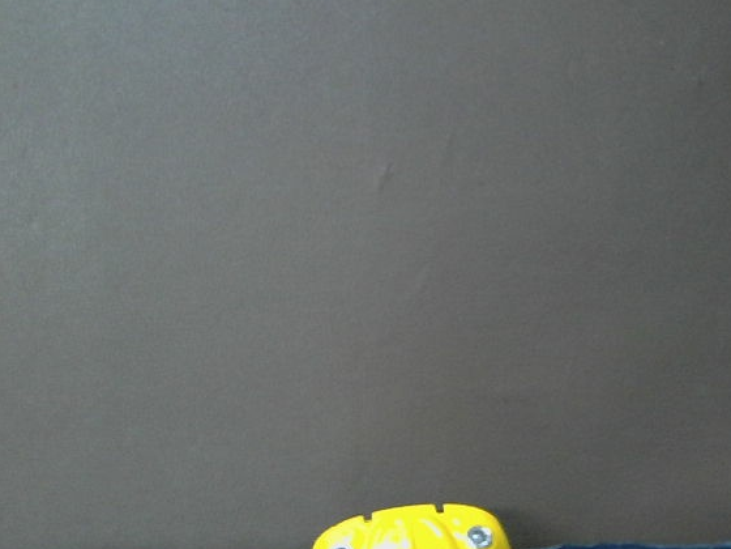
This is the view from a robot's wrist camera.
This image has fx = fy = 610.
Range to point [43, 9], in m? -> 0.182
0.1 m — is point [576, 105] closer than that to the camera? -> no
Please tell me the depth of point [230, 0] as seen from the camera. Give it in m. -> 0.179
Next, the distance between point [43, 9] and point [576, 105]. Give it in m. -> 0.159
Now find how far point [338, 528] is from point [217, 32]. Give it in m. -> 0.140
